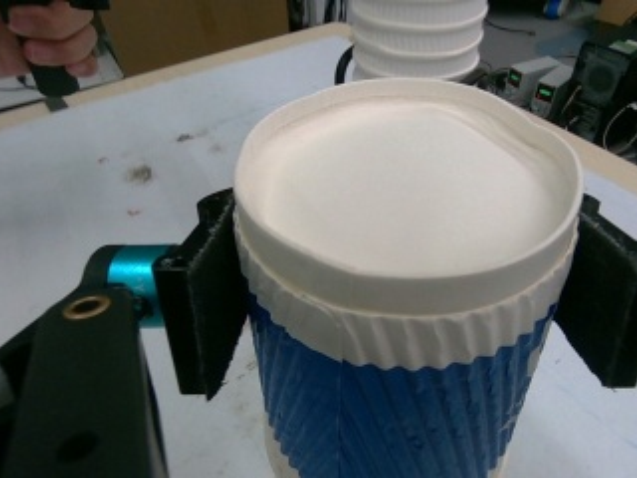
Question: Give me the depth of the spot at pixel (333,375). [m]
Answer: 0.07 metres

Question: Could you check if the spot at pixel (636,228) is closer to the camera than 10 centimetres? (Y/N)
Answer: N

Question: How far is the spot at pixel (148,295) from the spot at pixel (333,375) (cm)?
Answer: 4 centimetres

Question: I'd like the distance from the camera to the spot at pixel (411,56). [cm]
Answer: 23 centimetres

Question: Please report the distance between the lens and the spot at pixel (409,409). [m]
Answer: 0.07 metres

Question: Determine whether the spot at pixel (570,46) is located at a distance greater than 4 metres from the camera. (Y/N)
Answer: N

